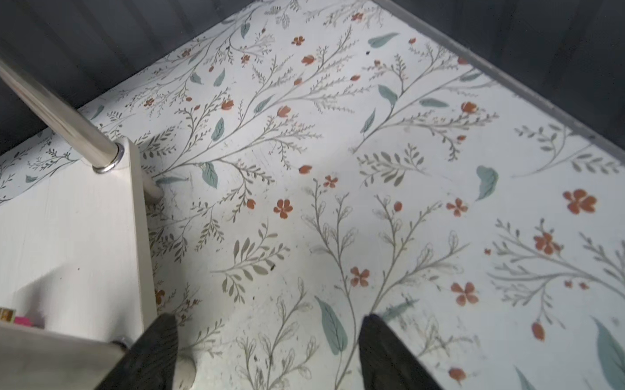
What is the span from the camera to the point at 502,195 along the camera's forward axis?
0.748ft

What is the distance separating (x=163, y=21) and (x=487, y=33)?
0.419 metres

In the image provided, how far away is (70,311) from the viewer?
0.177 meters

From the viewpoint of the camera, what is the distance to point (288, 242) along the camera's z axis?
24.2cm

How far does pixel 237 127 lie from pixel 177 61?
182 millimetres

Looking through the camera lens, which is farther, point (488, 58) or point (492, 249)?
point (488, 58)

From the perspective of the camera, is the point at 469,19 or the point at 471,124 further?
the point at 469,19

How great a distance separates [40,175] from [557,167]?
0.538 metres

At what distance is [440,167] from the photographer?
0.245 meters

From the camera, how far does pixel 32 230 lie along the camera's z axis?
0.216 meters

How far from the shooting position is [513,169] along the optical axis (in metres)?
0.234

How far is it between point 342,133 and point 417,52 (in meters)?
0.114

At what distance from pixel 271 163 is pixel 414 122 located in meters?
0.131

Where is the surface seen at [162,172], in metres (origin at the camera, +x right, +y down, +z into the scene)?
(-0.165, -0.023, 0.303)

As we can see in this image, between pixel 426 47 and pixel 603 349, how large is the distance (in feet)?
0.801

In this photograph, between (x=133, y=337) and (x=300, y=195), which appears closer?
(x=133, y=337)

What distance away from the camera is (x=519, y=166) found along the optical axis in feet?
0.768

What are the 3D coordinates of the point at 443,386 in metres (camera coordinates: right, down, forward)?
(0.070, 0.098, 0.189)

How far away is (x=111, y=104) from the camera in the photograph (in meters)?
0.381

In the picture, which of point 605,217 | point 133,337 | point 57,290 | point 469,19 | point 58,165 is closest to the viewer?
point 133,337

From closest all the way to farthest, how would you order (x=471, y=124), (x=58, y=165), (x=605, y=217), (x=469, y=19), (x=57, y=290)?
(x=57, y=290), (x=605, y=217), (x=471, y=124), (x=469, y=19), (x=58, y=165)

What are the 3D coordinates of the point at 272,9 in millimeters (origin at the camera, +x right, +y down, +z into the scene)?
(-57, -249, 395)

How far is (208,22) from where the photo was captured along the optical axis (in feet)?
1.417
